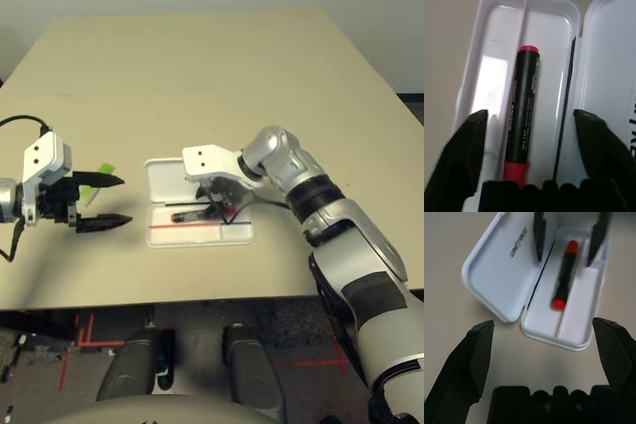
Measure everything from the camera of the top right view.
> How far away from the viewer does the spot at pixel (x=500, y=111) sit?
14.8 cm.
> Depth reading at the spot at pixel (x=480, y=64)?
15.0 cm.
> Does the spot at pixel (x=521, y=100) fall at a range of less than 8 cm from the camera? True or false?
False.
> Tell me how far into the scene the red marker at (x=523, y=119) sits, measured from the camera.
13.7 cm.
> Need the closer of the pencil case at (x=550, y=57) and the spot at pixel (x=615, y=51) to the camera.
The spot at pixel (x=615, y=51).
